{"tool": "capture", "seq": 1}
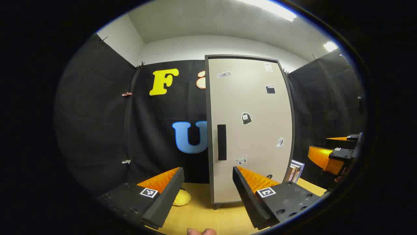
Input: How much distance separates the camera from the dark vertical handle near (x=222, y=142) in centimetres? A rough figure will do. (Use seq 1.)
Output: 34
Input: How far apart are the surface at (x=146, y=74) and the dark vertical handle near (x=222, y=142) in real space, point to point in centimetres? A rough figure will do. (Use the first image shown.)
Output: 105
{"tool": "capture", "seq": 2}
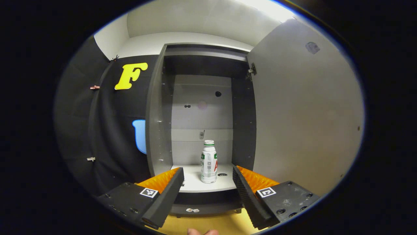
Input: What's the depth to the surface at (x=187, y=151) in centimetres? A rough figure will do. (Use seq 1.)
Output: 80
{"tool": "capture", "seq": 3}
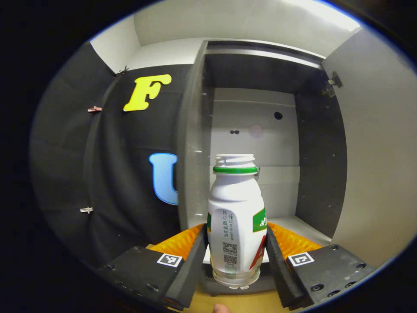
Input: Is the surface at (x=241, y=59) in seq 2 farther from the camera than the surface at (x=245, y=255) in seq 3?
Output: Yes
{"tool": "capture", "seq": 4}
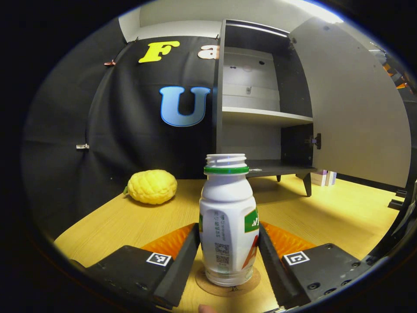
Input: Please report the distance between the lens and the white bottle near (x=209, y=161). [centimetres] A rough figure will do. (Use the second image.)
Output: 36
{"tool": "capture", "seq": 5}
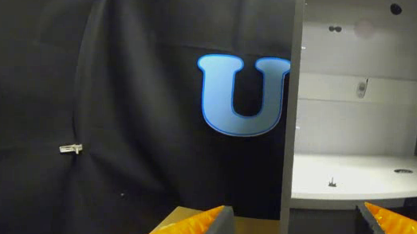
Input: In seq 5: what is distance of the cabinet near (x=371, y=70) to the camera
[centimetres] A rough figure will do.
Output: 54
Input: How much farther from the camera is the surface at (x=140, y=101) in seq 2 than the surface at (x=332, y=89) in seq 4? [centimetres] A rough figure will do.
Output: 41
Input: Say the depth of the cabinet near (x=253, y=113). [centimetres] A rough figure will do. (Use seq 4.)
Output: 36
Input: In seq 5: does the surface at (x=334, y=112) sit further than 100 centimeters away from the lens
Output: No
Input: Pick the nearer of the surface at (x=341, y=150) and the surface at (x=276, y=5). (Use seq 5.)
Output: surface at (x=341, y=150)
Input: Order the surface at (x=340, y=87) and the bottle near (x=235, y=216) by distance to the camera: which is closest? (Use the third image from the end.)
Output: bottle near (x=235, y=216)
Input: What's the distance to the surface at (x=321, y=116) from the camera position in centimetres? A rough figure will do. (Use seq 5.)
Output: 60
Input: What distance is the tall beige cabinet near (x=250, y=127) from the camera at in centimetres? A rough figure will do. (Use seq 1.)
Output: 36
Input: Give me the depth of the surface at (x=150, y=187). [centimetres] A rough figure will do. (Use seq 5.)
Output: 96
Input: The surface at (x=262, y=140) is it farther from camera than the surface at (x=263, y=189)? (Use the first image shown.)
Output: Yes
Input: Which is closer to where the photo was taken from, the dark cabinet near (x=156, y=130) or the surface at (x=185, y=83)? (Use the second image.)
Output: dark cabinet near (x=156, y=130)
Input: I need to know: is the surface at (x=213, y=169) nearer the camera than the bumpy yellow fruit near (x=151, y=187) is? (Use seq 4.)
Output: Yes
